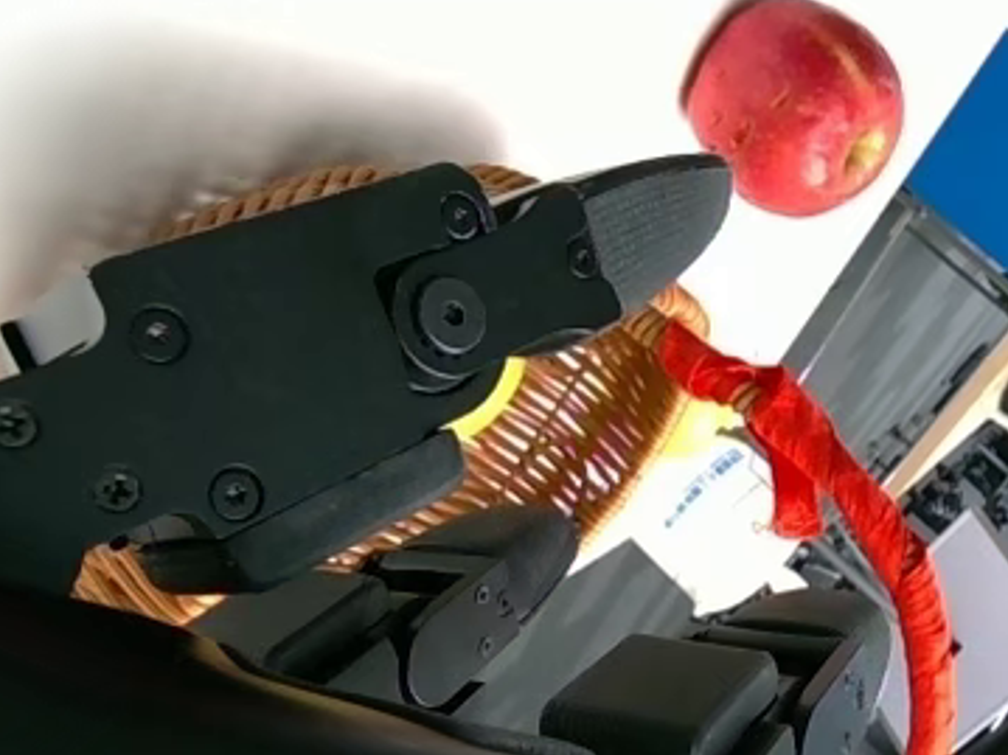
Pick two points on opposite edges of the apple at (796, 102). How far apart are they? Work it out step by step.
Real size ≈ 8.0 cm
Edges: (730, 15), (863, 189)
Size in pixels = √((863 - 730)² + (189 - 15)²) = 219 px
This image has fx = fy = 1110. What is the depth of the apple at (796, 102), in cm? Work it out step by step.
Distance = focal length · real size / size in pixels = 1110 · 8.0 / 219 = 40.5 cm
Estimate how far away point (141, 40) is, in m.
0.222
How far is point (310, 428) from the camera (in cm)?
8.4
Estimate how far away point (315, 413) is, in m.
0.084
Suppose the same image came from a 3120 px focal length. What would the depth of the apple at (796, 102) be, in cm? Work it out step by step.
Distance = focal length · real size / size in pixels = 3120 · 8.0 / 219 = 114.0 cm
